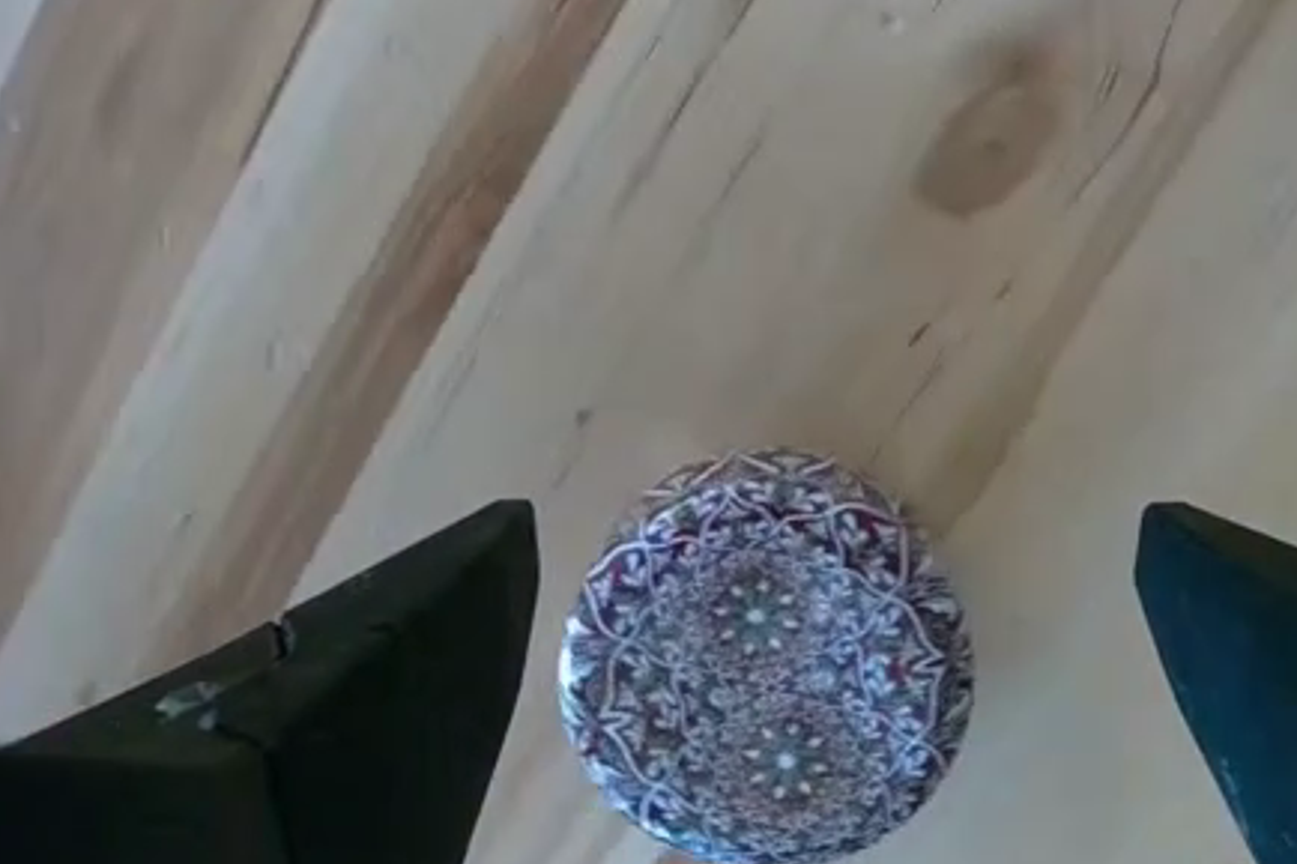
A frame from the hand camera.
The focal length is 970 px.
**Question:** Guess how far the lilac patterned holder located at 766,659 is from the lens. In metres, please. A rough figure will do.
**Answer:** 0.14 m

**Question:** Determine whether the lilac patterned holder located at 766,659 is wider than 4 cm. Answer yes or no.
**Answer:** yes

